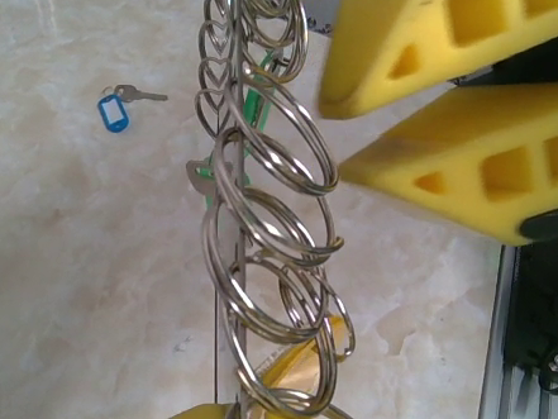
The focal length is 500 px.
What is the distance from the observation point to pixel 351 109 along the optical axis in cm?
9.6

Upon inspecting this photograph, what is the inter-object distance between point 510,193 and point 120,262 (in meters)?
0.326

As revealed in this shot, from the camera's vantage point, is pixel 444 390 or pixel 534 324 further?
pixel 534 324

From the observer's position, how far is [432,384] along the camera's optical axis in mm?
365

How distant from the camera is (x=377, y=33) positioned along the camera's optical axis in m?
0.094

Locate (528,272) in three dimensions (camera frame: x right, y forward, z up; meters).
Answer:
(0.210, 0.429, -0.054)

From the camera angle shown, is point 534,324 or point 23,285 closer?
point 23,285

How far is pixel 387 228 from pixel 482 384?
0.150m

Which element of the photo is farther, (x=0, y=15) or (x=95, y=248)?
(x=0, y=15)

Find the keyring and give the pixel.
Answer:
(230, 324)

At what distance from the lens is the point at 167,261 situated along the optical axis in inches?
15.30

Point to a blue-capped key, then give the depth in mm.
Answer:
(111, 110), 476 mm

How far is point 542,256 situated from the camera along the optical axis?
0.419 m

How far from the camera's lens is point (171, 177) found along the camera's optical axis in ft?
1.454

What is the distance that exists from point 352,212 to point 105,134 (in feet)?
0.785

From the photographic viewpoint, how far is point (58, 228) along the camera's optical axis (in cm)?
38.8

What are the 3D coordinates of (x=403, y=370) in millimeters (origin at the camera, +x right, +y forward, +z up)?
(92, 368, -120)

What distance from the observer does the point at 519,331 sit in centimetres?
39.7

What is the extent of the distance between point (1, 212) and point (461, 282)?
38.6 cm

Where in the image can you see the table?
[0,260]
